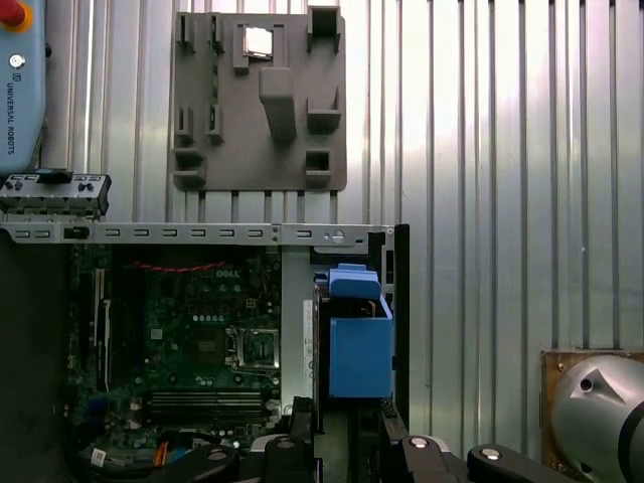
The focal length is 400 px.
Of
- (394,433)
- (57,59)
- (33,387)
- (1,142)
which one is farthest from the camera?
(57,59)

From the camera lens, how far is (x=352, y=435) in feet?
0.431

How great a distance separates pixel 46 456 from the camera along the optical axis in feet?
1.379

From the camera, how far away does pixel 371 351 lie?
4.92 inches

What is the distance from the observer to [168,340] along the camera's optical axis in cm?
45.5

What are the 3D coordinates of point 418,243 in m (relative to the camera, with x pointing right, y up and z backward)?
(0.117, 0.004, -0.487)

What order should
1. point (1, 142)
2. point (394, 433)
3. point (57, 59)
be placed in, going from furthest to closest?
point (57, 59) > point (1, 142) > point (394, 433)

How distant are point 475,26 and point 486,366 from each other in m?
0.428

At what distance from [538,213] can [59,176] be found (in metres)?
0.522

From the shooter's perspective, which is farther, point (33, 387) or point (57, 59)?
point (57, 59)

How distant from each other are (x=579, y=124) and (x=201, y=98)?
472mm

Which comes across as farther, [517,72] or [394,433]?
[517,72]

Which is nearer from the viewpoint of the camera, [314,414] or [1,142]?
[314,414]

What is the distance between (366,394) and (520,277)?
432 millimetres

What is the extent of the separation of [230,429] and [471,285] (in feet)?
1.083

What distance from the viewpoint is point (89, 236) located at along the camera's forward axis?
304 mm

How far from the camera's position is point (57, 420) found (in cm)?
43.5

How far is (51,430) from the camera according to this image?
1.400ft

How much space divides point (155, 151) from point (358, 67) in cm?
27.0

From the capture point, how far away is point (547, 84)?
0.502 meters

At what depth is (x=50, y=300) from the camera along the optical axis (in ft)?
1.375

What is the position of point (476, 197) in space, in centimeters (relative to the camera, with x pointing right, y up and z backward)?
(19.1, 6.0, -49.2)

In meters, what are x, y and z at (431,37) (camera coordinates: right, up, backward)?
(0.138, 0.263, -0.499)
